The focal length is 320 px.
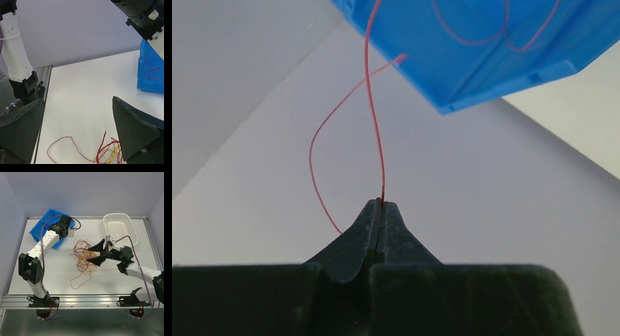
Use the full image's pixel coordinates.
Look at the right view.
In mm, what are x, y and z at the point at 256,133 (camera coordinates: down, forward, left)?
(-57, 526, 233)

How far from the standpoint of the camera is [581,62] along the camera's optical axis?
0.163 meters

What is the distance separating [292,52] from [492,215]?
0.410 m

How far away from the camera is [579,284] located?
409 mm

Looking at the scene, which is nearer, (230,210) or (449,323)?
(449,323)

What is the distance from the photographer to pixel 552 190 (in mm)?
443

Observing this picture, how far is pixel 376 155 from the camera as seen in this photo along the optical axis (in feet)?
1.607

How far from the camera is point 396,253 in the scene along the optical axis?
0.272ft

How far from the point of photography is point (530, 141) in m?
0.464

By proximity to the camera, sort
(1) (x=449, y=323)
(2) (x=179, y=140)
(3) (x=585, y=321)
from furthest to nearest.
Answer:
(2) (x=179, y=140) > (3) (x=585, y=321) > (1) (x=449, y=323)

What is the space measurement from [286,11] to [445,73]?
279 millimetres

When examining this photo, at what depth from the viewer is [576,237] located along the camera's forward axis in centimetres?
42.4

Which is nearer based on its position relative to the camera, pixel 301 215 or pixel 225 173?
pixel 301 215

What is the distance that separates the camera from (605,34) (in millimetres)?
156

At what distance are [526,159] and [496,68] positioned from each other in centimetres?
22.8

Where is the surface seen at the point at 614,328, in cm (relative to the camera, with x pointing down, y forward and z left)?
(20.2, 39.2, -27.6)

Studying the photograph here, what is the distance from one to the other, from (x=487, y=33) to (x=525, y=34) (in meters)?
0.089
